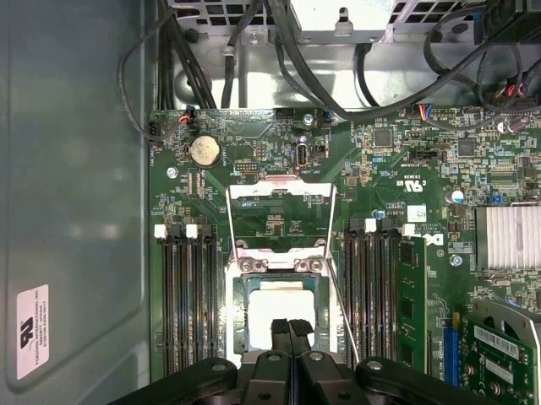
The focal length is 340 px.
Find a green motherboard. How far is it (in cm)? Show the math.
Location: (408, 181)
Edges: (149, 243), (476, 247)
Apparent size = √((476 - 149)² + (247 - 243)²) = 327 px
Physical size ≈ 22.5 cm
Depth = focal length · physical size / apparent size = 340 · 22.5 / 327 = 23.4 cm
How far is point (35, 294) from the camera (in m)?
0.124
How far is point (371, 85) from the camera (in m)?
0.246
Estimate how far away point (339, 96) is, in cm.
24.6
